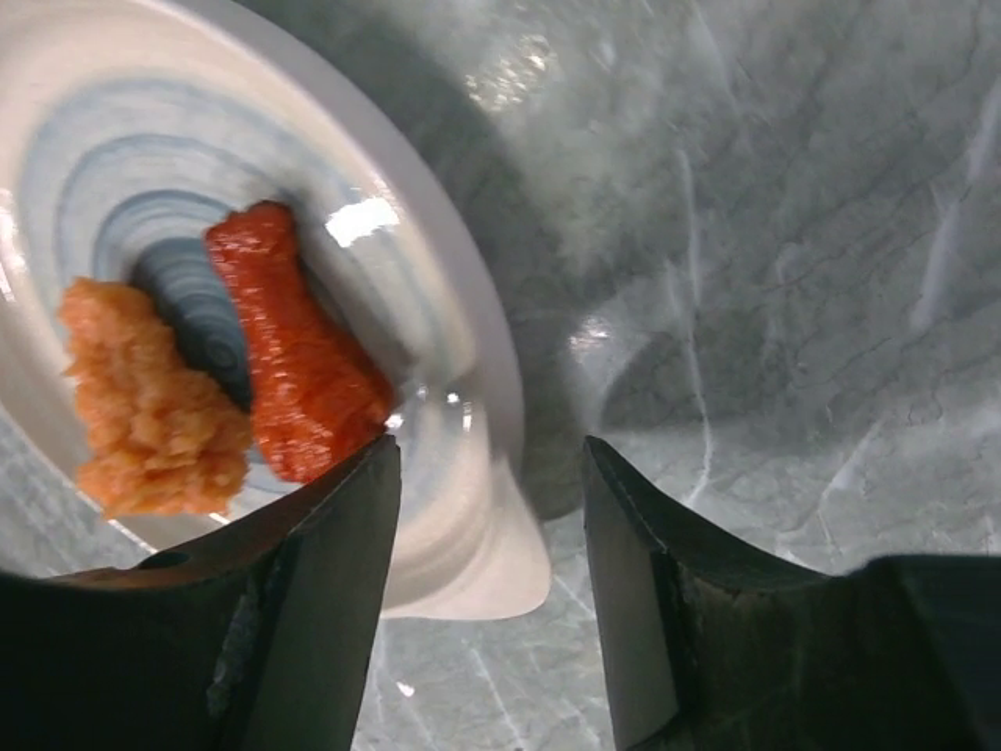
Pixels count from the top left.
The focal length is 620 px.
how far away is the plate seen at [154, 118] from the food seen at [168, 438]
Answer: 0.080 meters.
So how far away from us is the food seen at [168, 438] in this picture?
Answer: 0.161 meters.
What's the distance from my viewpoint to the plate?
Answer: 0.146 meters.
